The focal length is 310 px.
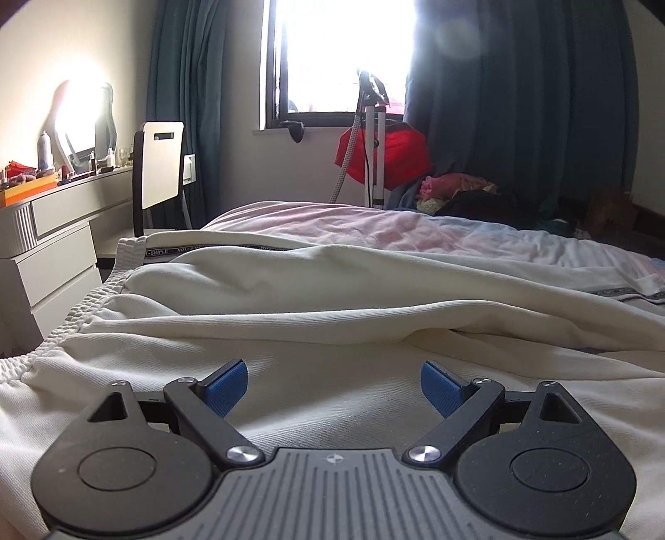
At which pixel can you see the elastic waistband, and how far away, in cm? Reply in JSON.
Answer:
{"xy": [84, 308], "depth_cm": 22.2}

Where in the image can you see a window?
[336, 58]

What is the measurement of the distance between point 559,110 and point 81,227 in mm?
2373

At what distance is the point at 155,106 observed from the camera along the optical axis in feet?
4.93

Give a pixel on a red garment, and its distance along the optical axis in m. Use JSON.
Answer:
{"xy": [395, 154], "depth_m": 1.214}

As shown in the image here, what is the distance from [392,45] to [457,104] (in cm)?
56.5

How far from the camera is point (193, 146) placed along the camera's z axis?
1612mm

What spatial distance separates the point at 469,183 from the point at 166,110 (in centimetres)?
185.0

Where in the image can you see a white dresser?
[55,250]

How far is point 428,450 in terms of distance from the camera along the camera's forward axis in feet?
0.20

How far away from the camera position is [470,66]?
121.9cm

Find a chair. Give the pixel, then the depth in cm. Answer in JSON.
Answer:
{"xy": [159, 170], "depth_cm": 110.8}

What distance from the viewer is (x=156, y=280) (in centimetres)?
26.5

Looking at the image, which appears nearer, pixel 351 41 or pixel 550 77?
pixel 550 77

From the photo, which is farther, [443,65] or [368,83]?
[443,65]

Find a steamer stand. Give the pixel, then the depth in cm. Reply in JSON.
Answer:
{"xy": [371, 138], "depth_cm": 107.0}

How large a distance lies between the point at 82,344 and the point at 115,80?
200.2 cm

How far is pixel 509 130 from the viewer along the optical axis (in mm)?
1328

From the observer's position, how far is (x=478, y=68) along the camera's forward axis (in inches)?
47.77

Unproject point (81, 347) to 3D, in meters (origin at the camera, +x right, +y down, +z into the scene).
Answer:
(-0.181, 0.041, 0.161)

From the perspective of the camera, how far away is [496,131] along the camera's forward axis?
4.424ft

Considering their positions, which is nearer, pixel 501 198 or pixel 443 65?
pixel 501 198

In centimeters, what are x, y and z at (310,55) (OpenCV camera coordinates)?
(-15.6, -146.7, 151.0)
